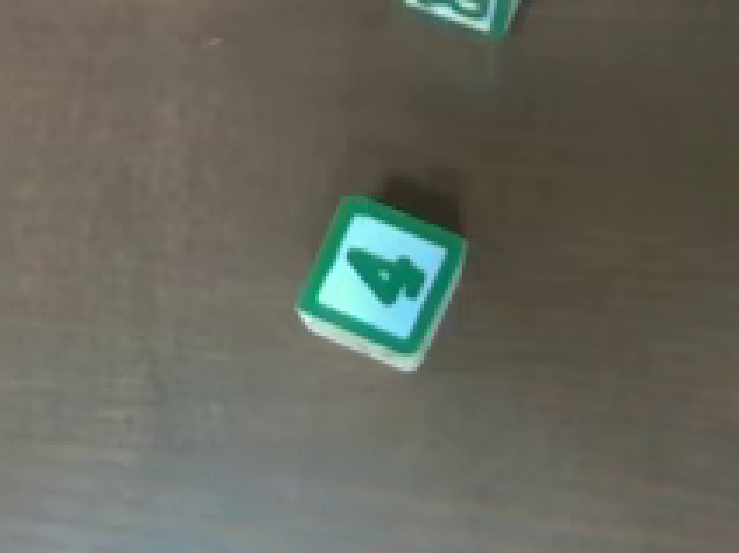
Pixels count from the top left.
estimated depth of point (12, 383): 286 mm
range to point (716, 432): 278 mm
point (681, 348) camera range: 282 mm
